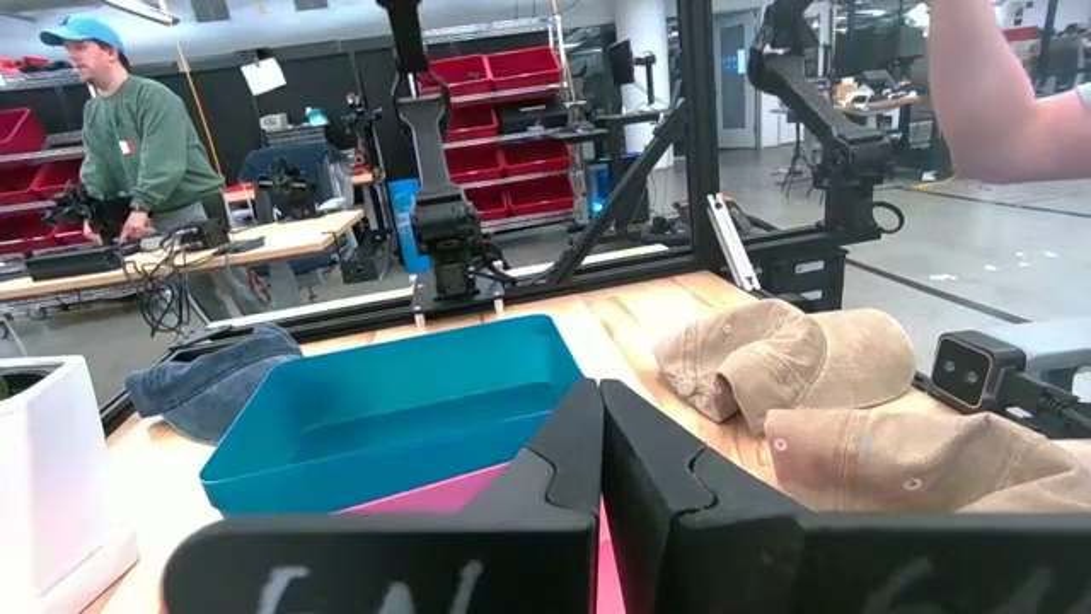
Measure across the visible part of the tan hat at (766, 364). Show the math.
Real size ≈ 18.1 cm
Opposite edges: (672, 387), (904, 332)
Apparent size = √((904 − 672)² + (387 − 332)²) = 238 px
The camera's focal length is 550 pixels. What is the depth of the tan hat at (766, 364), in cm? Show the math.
Distance from the camera = focal length × real size / apparent size = 550 × 18.1 / 238 = 41.8 cm
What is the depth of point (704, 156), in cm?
74.3
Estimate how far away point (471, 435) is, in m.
0.325
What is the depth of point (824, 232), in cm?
83.1
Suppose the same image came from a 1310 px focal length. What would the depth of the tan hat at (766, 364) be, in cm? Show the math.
Distance from the camera = focal length × real size / apparent size = 1310 × 18.1 / 238 = 99.6 cm
